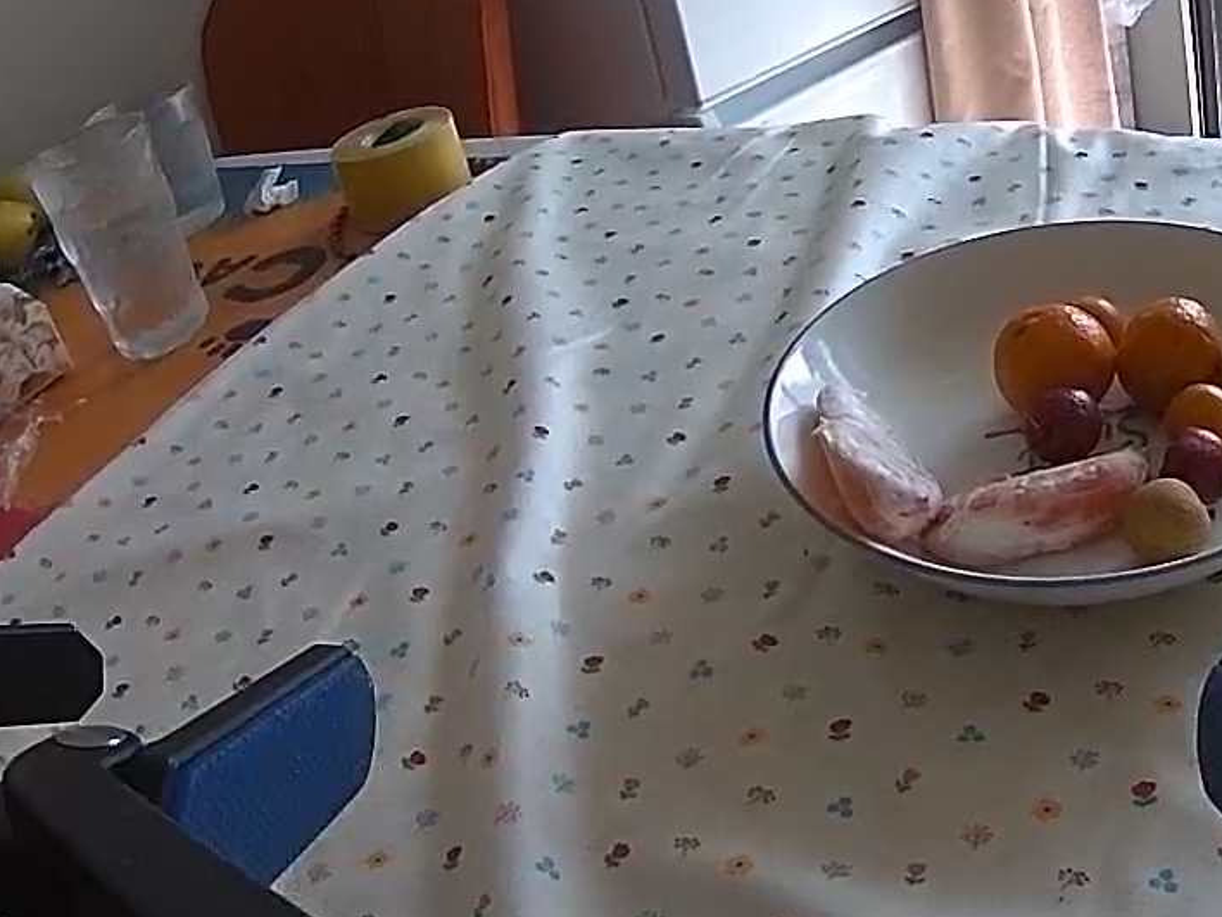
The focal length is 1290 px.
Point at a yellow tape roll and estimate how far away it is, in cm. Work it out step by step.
Location: (399, 164)
Edges: (341, 196), (460, 136)
Size in the image = √((460 - 341)² + (196 - 136)²) = 133 px
Actual size ≈ 8.2 cm
Distance from the camera = focal length · actual size / size in the image = 1290 · 8.2 / 133 = 79.5 cm
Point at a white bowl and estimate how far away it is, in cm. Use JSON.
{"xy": [865, 351], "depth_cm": 47.6}
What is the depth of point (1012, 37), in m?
1.437
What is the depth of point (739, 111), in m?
1.295
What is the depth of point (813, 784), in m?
0.339
